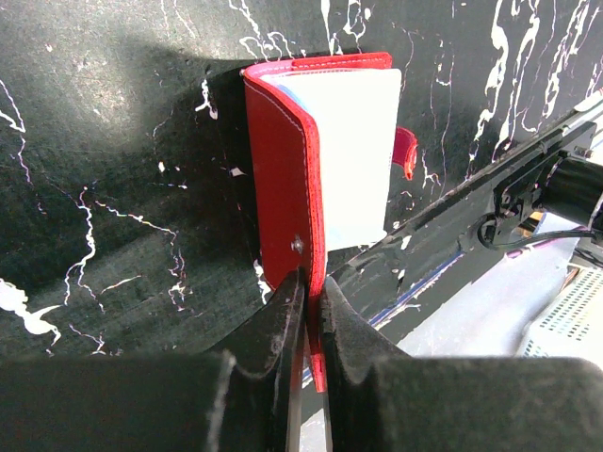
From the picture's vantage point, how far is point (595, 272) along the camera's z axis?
2.517 feet

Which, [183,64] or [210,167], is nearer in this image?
[183,64]

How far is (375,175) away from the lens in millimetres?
181

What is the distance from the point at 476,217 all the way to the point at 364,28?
23.7 centimetres

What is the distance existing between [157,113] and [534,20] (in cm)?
28.3

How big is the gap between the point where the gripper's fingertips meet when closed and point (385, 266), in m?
0.171

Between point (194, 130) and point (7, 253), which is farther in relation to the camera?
point (194, 130)

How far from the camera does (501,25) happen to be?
0.267m

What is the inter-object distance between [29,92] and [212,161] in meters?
0.068

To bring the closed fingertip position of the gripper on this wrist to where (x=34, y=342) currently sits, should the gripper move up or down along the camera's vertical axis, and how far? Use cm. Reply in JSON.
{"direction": "down", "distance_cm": 2.6}

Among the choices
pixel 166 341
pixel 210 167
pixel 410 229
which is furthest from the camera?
pixel 410 229

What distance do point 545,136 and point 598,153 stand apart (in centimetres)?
18.7

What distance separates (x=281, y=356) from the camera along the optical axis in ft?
0.245

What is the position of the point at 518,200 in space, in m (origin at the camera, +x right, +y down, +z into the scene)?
(0.217, -0.026, 0.397)

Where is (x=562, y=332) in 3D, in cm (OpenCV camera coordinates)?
(44.6, 18.3, 67.2)

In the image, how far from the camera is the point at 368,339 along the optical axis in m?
0.084

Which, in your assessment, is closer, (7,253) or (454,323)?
(7,253)

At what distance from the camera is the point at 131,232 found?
0.166m

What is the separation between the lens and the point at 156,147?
158 millimetres

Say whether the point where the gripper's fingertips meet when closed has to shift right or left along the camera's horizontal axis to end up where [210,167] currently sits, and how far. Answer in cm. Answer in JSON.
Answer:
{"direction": "left", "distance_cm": 4.2}

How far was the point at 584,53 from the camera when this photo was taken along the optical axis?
1.213 feet

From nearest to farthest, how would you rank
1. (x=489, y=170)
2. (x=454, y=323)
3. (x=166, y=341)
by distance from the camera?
(x=166, y=341) < (x=489, y=170) < (x=454, y=323)

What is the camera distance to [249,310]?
231 mm

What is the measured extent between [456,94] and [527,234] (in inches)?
10.31

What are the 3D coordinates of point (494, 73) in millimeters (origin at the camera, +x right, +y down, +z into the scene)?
(138, -109, 286)

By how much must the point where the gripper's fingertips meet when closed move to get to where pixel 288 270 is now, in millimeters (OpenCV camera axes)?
(-8, -3, 3)

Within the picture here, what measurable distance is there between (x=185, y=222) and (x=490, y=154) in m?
0.267
